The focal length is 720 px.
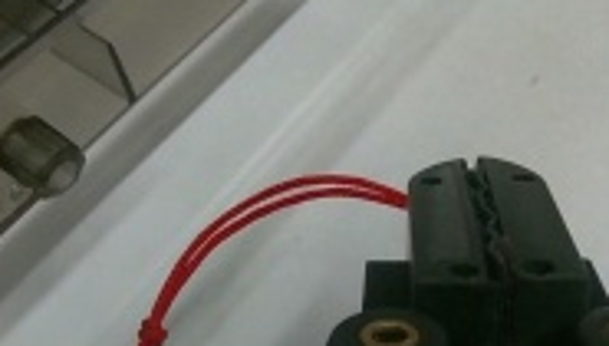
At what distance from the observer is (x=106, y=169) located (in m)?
0.18

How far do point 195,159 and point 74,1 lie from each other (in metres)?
0.06

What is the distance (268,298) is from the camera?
0.16 meters

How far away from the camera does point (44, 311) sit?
0.16m

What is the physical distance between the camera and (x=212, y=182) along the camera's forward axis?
0.18 metres

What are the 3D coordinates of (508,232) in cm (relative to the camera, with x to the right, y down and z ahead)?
(2.5, 0.7, 8.6)

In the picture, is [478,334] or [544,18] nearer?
[478,334]

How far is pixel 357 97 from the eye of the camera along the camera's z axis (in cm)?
18.5

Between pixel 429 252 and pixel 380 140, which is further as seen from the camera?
pixel 380 140

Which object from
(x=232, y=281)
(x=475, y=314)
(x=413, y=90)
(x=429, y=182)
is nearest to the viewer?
(x=475, y=314)

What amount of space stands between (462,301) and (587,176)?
10.2 cm

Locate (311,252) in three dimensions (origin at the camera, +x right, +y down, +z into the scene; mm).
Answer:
(2, 18, 163)

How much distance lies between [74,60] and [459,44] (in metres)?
0.10

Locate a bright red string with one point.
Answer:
(232,229)

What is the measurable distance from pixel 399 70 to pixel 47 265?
0.10 m

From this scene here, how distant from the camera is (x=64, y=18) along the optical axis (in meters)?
0.12

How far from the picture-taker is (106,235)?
0.17m

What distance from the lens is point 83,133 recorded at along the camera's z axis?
0.14 metres
